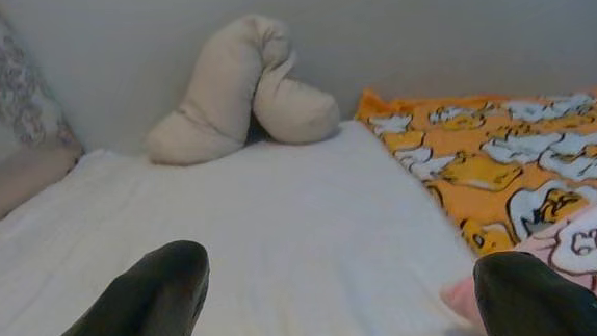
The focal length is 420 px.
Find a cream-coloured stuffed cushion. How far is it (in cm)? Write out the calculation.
Pixel: (242, 95)
Edge pixels: (224, 28), (245, 143)
Span in pixels = sqrt((245 - 224)**2 + (143 - 28)**2) = 117 px
True span ~ 28.2 cm
Depth = focal length * true span / span in pixels = 420 * 28.2 / 117 = 101.2 cm
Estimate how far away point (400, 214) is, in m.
0.649
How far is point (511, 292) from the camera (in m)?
0.086
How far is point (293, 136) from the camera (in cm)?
105.2
